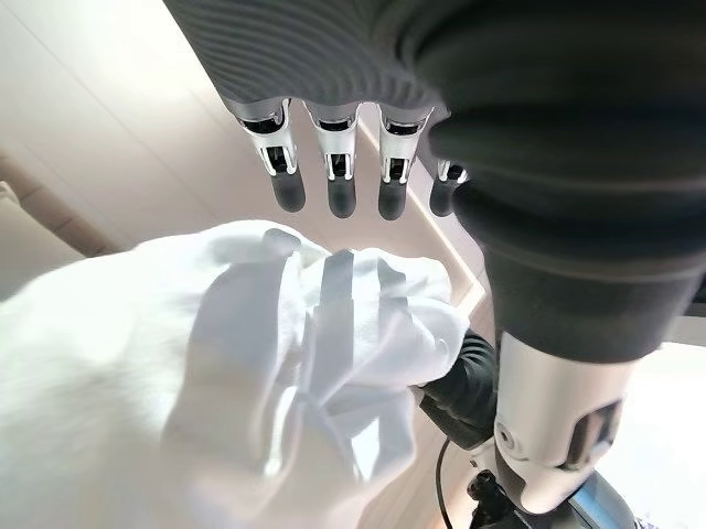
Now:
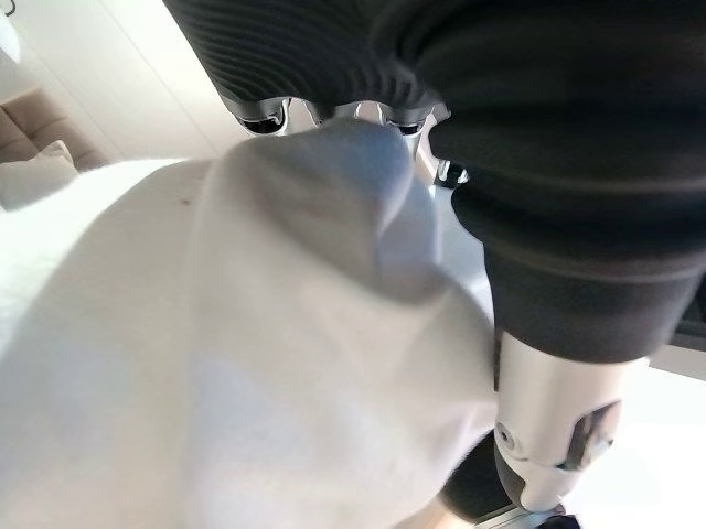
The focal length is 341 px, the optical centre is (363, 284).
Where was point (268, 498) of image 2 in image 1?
out of view
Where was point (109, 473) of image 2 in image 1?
out of view
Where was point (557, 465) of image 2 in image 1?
on the gripper
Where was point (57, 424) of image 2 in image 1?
out of view
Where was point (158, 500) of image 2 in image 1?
out of view
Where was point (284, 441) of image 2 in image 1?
out of view
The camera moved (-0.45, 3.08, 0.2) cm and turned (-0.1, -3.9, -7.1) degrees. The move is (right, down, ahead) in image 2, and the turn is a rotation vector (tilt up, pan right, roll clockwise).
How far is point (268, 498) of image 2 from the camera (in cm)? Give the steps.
Match in image 1: out of view, so can't triangulate
Estimated depth ~ 9.8 cm
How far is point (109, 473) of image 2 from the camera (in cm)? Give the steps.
Match in image 1: out of view, so can't triangulate
Estimated depth ~ 8.4 cm
